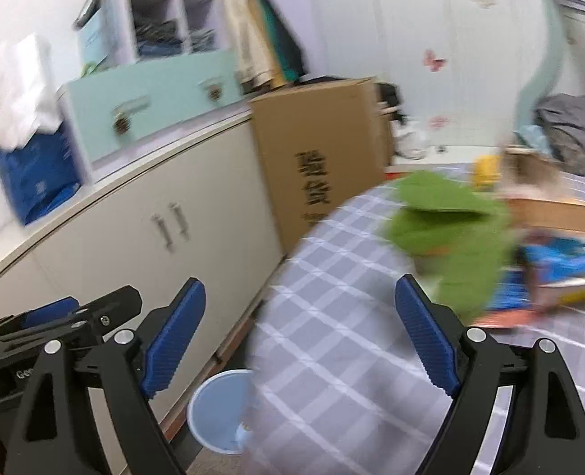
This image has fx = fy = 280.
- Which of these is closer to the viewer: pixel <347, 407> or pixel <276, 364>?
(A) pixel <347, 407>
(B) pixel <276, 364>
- (A) pixel <347, 407>
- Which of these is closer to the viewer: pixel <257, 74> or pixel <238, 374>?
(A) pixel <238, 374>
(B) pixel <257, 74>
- (A) pixel <238, 374>
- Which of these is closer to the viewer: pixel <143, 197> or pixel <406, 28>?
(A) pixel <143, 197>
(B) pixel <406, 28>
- (A) pixel <143, 197>
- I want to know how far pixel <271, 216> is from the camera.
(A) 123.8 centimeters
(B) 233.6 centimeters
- (A) 123.8 centimeters
